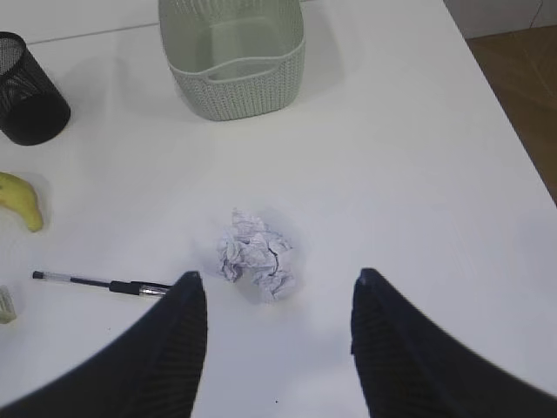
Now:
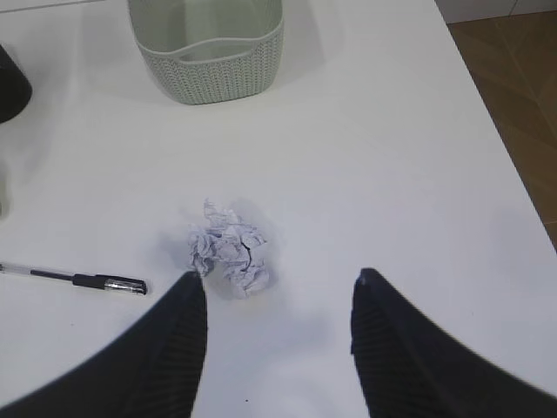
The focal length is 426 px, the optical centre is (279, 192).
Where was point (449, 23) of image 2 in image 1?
[468, 39]
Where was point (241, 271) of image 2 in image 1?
[269, 275]
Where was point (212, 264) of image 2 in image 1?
[241, 269]
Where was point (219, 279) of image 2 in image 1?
[248, 284]
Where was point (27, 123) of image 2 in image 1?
[67, 141]
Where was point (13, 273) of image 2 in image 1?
[54, 281]
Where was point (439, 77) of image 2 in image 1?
[458, 88]
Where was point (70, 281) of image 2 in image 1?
[107, 288]
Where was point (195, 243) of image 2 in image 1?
[224, 249]
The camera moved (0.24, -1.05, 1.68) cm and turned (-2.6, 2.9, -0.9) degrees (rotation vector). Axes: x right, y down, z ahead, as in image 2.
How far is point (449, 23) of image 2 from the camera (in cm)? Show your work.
In image 1: (468, 39)
Lens distortion: small
With the camera's turn undone = (468, 39) rotated by (2.6, -2.9, 0.9) degrees = (448, 23)
Shift in x = 448 - 449 = -1 px, too small to triangulate
Depth: about 149.3 cm
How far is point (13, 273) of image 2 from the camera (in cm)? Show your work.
In image 1: (54, 281)
Lens distortion: small
With the camera's turn undone = (54, 281) rotated by (2.6, -2.9, 0.9) degrees = (26, 259)
Shift in y = 259 - 273 = -14 px
Pixels from centre = 259 - 192 = 67 px
Depth = (focal length * move down - pixels from centre * move ahead) / shift = (426 * (-1.05) - 67 * 1.68) / (-14) = (-447.3 - 112.56) / (-14) = -559.86 / (-14) = 40.0 cm
